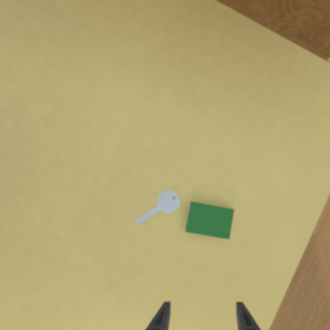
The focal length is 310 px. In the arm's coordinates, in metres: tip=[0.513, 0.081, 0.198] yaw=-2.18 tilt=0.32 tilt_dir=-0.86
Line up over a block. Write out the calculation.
Block: pixel (209, 220)
Where the gripper would land: (188, 238)
Gap right in the image ≈ 0.023 m
Gap up in the image ≈ 0.022 m
Image right, in the arm's axes = (cos(yaw), sin(yaw)) = (cos(-2.18), sin(-2.18)) = (-0.572, -0.820)
Image up, in the arm's axes = (-sin(yaw), cos(yaw)) = (0.820, -0.572)
Move = gap right · image right + gap up · image up = 0.023 · (-0.572, -0.820) + 0.022 · (0.820, -0.572) = (0.005, -0.031) m
Goal = tip + move = (0.513, 0.081) + (0.005, -0.031) = (0.518, 0.050) m
Distance to move = √(0.005² + (-0.031)²) = 0.031 m
Lined up before moving (within 0.02 m)? 0.031 ≥ 0.02, so no
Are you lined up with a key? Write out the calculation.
Key: pixel (162, 205)
Where the gripper would land: (188, 238)
Gap right in the image ≈ -0.029 m
Gap up in the image ≈ 0.037 m
Image right, in the arm's axes = (cos(yaw), sin(yaw)) = (cos(-2.18), sin(-2.18)) = (-0.572, -0.820)
Image up, in the arm's axes = (-sin(yaw), cos(yaw)) = (0.820, -0.572)
Move = gap right · image right + gap up · image up = -0.029 · (-0.572, -0.820) + 0.037 · (0.820, -0.572) = (0.047, 0.003) m
Goal = tip + move = (0.513, 0.081) + (0.047, 0.003) = (0.560, 0.084) m
Distance to move = √(0.047² + 0.003²) = 0.047 m
Lined up (within 0.02 m)? 0.047 ≥ 0.02, so no
